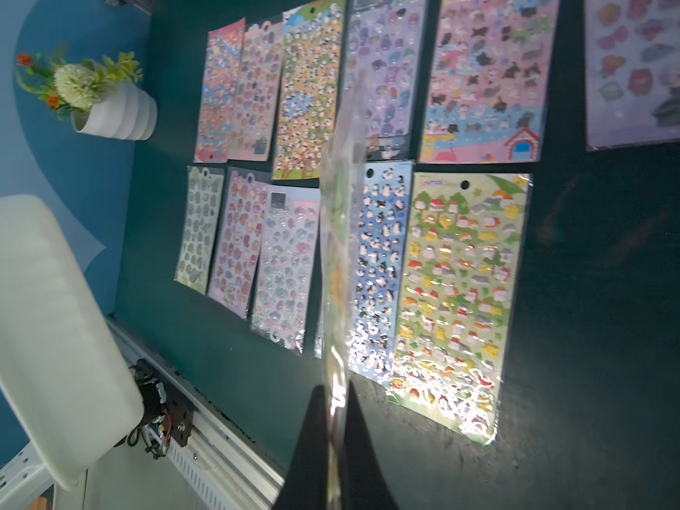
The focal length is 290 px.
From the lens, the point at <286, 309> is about 38cm away.
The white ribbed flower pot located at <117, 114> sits 50cm from the camera.
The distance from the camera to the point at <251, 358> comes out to 42cm.
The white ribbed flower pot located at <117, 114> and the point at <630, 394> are 77cm apart.
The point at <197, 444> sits 48cm from the camera.
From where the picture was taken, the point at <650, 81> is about 21cm away.
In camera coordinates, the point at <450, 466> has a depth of 28cm.
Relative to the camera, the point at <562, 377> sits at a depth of 24cm.
